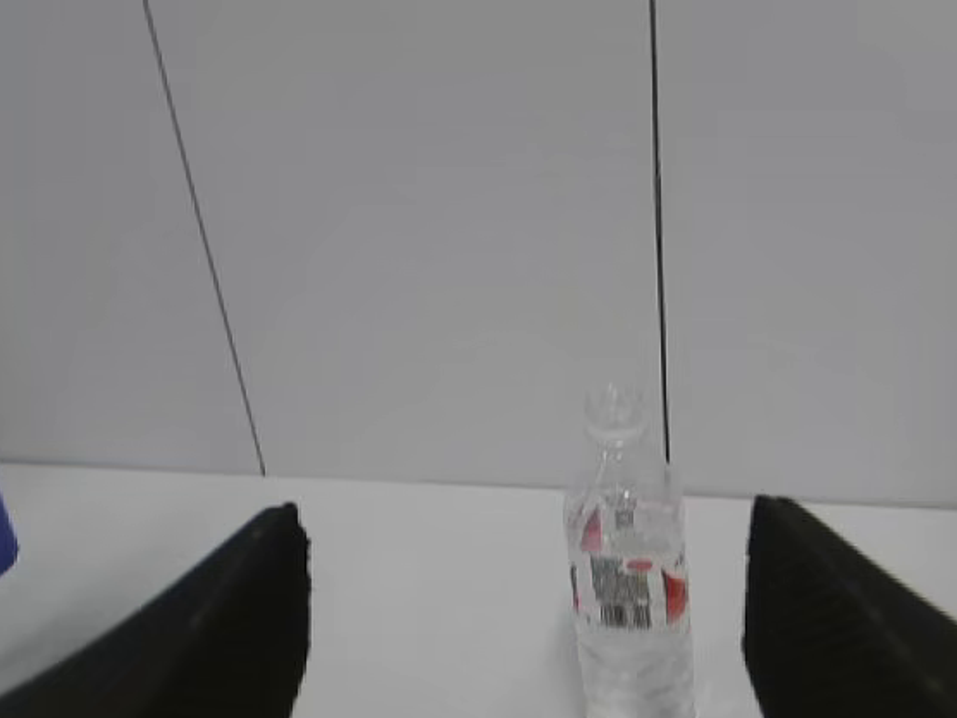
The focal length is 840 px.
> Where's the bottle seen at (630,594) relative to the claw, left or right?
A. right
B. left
A. right
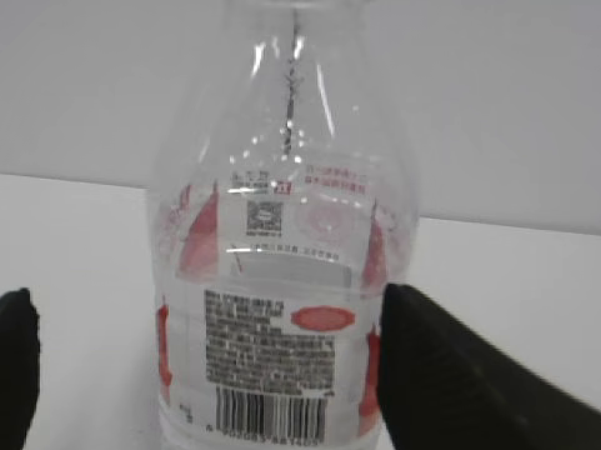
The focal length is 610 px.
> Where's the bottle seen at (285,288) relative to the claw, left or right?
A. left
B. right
B. right
